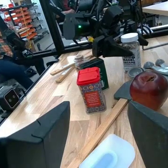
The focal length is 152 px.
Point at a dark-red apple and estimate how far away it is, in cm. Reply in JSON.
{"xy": [149, 88], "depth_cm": 25.2}
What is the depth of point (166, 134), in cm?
6.4
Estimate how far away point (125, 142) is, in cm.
24.4
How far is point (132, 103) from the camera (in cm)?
10.0
